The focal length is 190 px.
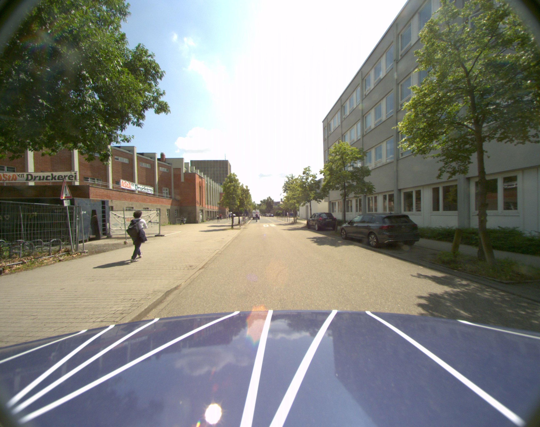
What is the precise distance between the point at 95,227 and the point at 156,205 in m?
14.5

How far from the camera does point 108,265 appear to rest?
253 inches

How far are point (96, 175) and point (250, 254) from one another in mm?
26138

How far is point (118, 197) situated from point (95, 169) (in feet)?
27.8

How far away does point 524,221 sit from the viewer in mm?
7725

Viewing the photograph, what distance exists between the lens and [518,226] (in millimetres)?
7895

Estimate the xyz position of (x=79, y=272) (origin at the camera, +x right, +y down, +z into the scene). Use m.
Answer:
(-5.74, 1.69, 5.69)

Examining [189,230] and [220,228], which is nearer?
[189,230]

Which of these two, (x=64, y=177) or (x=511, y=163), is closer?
(x=511, y=163)

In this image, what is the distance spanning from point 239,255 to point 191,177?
29.9m

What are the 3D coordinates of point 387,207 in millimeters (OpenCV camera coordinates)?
(9743, -694, 15817)

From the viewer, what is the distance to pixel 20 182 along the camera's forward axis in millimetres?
15379

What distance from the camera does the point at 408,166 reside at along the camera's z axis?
13.3 metres

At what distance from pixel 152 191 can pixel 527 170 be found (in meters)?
31.7

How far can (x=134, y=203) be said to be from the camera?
69.2 ft

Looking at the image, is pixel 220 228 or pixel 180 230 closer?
pixel 180 230

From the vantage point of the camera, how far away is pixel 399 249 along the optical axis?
8.00m

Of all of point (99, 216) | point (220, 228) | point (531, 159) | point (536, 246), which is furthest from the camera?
point (220, 228)

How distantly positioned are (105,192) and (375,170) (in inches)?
959

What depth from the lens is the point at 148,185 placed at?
29.1 metres

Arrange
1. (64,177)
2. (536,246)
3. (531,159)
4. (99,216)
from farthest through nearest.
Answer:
1. (64,177)
2. (99,216)
3. (531,159)
4. (536,246)

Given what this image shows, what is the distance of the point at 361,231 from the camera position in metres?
8.74

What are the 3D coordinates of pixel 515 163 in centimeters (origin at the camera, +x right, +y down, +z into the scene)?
(1004, -213, 779)
